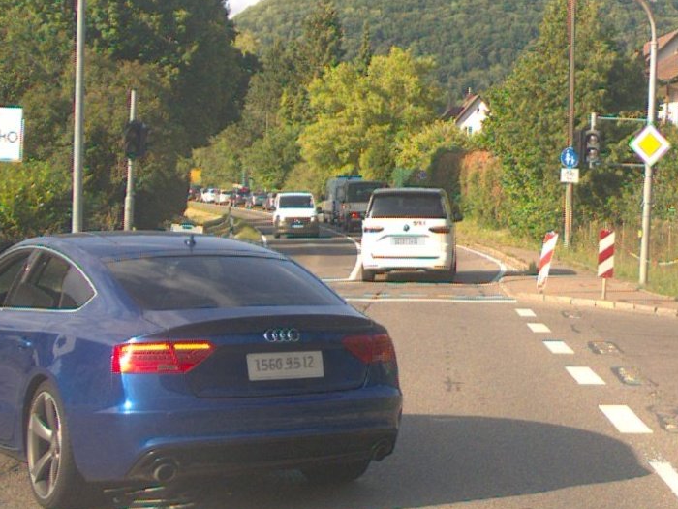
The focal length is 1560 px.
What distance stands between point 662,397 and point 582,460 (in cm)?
349

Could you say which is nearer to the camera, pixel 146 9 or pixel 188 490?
pixel 188 490

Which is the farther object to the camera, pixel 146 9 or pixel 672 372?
pixel 146 9

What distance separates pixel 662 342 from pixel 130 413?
12.6m

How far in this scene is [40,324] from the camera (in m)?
8.78

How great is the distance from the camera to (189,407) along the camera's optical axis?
24.6 feet

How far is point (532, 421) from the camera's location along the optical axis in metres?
11.7

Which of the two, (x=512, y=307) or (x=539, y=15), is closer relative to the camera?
(x=512, y=307)

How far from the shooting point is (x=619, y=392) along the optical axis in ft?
44.0

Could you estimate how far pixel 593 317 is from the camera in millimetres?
23270

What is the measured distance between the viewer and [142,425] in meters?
7.50

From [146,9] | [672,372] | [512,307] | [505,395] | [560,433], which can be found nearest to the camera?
[560,433]

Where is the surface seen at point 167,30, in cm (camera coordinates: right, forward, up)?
(-757, 7003, 947)

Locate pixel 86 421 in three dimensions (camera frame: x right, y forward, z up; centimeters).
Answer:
(-121, 774, -76)

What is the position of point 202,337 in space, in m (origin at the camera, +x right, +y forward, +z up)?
(-0.64, 7.58, -0.38)

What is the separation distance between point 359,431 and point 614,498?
1.60 metres

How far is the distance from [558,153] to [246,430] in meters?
44.5

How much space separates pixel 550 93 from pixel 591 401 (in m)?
40.2

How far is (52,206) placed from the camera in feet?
129

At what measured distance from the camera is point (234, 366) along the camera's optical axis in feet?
25.0

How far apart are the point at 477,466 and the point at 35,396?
2.69 metres

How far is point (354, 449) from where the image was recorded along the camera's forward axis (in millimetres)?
7786

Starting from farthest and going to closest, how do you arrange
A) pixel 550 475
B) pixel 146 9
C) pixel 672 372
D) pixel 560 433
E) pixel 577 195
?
pixel 146 9 > pixel 577 195 > pixel 672 372 > pixel 560 433 > pixel 550 475
